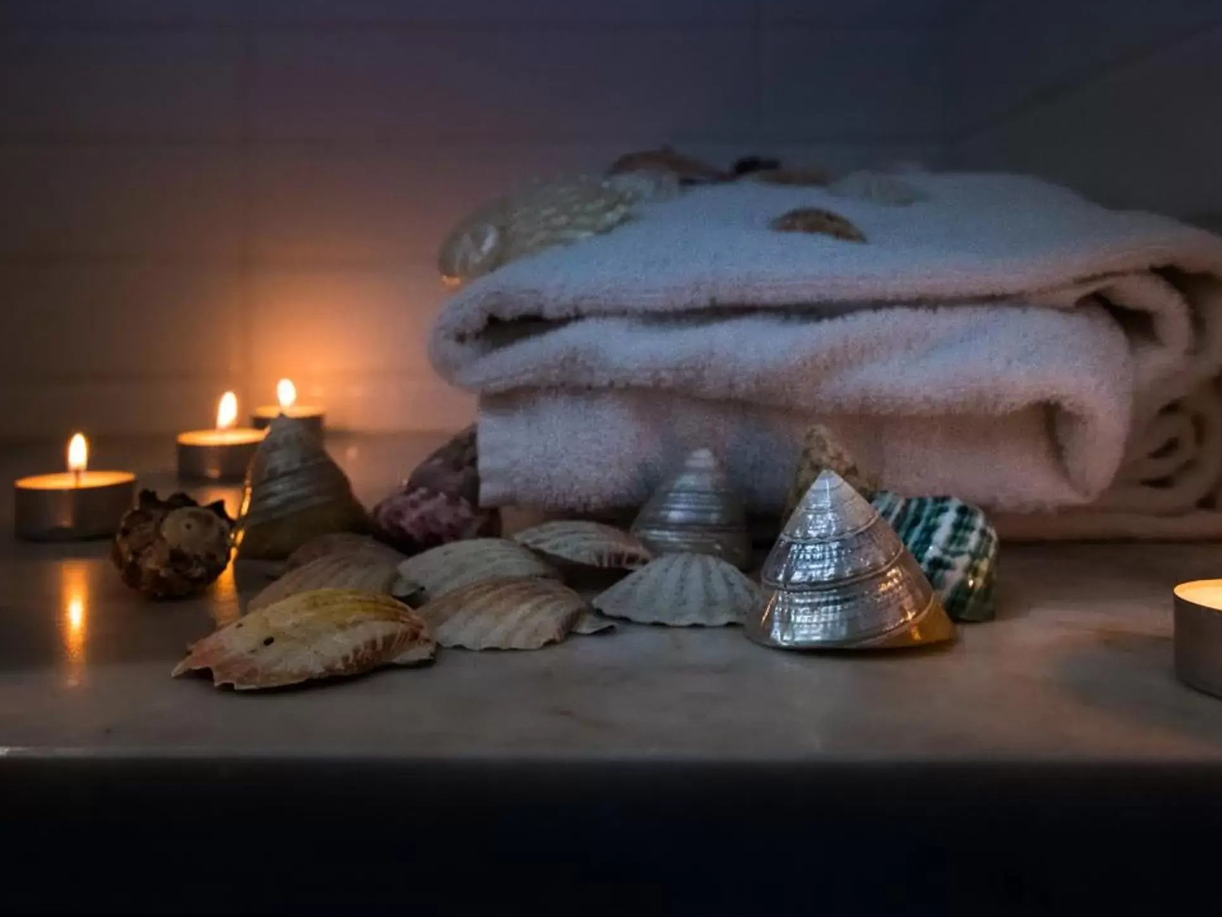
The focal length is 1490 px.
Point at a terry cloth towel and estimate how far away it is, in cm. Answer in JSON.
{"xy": [844, 341], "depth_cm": 35.2}
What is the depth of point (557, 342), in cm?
36.0
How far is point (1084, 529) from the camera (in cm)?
38.7
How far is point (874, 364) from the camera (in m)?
0.35
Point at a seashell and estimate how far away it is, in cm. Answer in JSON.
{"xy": [310, 641], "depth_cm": 26.6}
